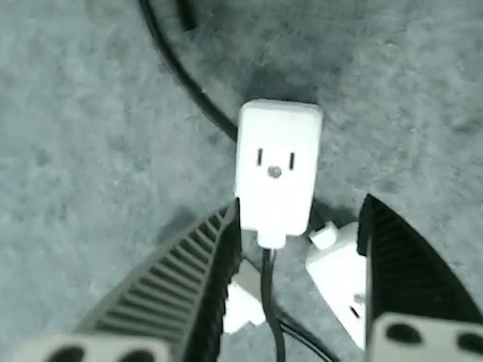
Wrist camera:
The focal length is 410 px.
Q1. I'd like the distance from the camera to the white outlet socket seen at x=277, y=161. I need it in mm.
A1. 161 mm

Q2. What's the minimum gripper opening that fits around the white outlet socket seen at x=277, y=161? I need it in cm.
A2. 3.2 cm

